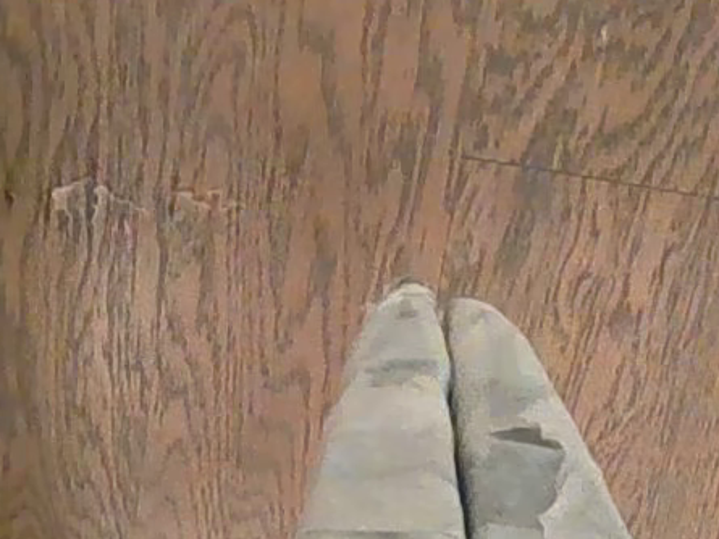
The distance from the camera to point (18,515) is 53.5 cm.
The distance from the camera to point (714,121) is 52.0 cm.
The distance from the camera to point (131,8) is 50.4 cm.
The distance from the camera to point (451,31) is 51.1 cm.
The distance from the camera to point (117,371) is 52.7 cm.
